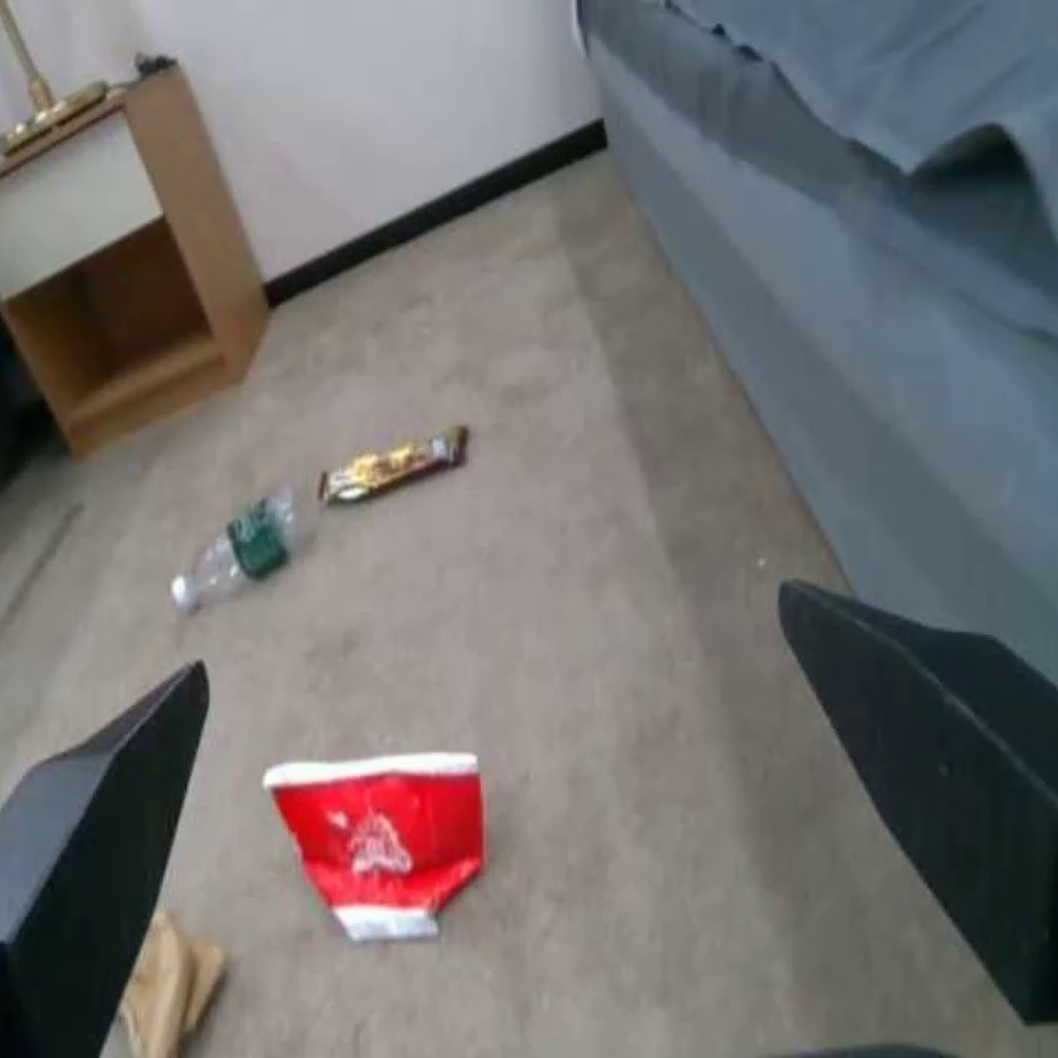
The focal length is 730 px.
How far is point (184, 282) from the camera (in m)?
1.56
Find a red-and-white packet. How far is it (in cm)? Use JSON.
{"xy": [388, 828], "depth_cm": 50.5}
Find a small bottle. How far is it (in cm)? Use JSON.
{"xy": [271, 531], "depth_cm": 87.5}
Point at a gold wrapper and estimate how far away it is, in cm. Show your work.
Location: (373, 472)
Edges: (319, 493), (468, 437)
Apparent size = √((468 − 319)² + (493 − 437)²) = 159 px
Real size ≈ 20.3 cm
Distance = focal length × real size ÷ apparent size = 730 × 20.3 ÷ 159 = 93.2 cm
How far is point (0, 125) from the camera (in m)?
1.54
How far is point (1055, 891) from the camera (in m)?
0.07
